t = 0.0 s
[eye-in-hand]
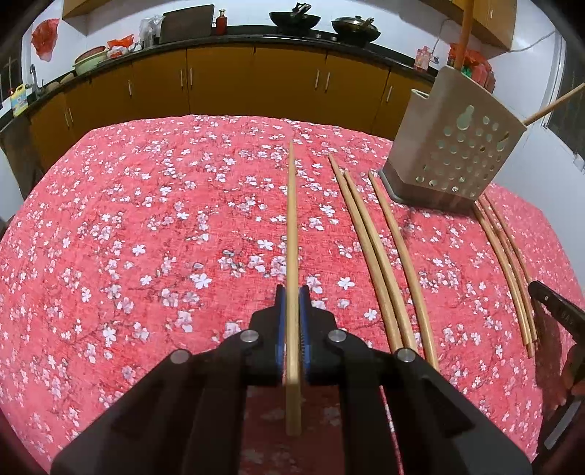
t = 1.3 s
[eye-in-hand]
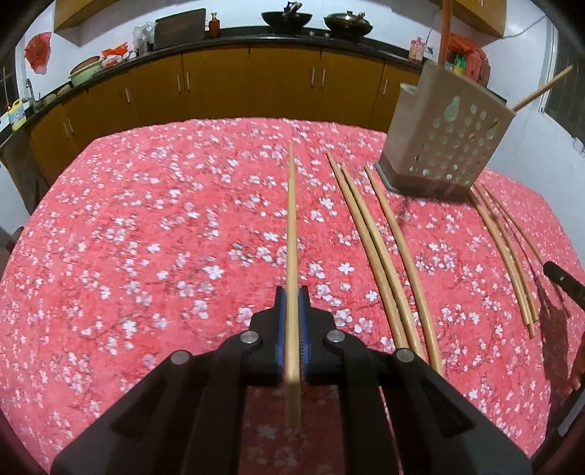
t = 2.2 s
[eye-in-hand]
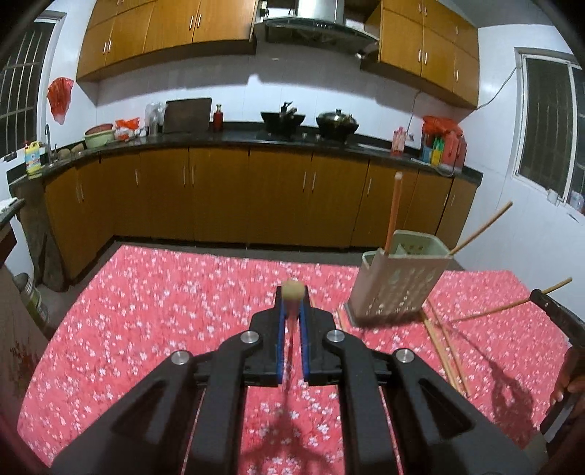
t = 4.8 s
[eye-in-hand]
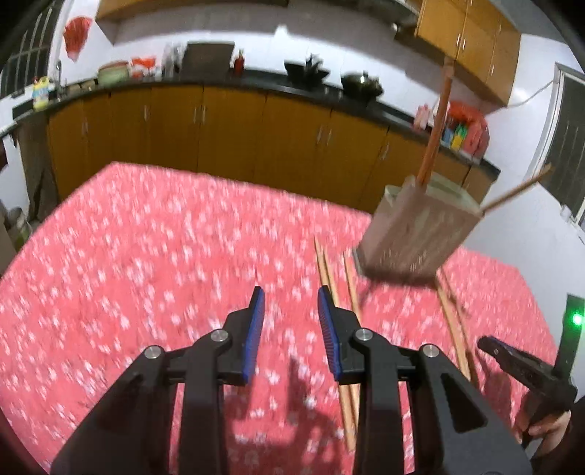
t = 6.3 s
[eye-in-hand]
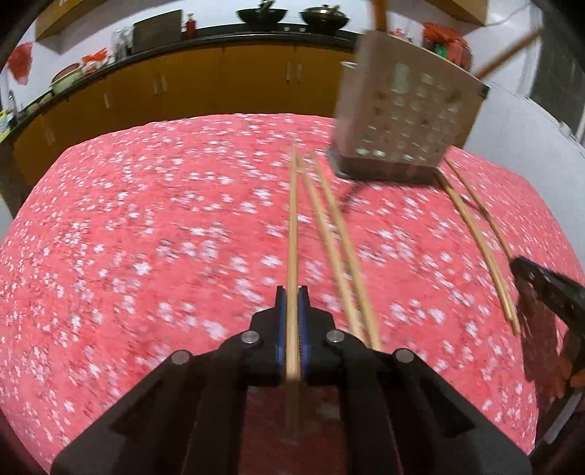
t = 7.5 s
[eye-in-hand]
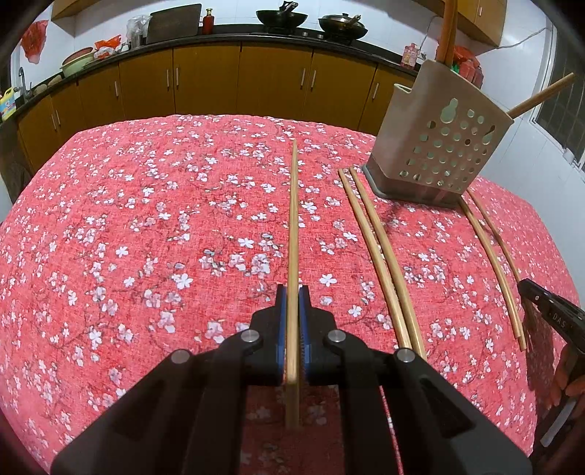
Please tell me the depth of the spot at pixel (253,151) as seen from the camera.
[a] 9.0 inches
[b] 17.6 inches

a

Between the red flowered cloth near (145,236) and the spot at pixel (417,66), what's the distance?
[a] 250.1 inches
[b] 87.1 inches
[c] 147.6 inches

b

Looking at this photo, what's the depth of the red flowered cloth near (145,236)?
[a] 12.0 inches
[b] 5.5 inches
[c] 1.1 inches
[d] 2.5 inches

b

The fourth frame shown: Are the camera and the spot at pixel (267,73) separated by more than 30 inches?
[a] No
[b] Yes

b

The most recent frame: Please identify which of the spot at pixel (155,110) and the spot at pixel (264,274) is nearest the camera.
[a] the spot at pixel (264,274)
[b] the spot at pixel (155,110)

a

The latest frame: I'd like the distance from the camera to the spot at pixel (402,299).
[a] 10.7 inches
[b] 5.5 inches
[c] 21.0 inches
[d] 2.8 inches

b

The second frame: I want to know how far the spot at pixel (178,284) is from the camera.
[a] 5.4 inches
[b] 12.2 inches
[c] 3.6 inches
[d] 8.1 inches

a

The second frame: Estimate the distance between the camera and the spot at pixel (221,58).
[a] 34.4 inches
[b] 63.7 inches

a

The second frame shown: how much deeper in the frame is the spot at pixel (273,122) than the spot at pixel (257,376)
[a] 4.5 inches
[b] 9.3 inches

b

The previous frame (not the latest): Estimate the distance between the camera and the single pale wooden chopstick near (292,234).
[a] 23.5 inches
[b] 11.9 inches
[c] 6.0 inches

c

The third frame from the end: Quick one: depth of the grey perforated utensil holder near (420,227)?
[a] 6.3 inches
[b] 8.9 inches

b

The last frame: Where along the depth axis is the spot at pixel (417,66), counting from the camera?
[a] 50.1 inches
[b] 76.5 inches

a

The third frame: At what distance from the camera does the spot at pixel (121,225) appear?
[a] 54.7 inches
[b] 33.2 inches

a

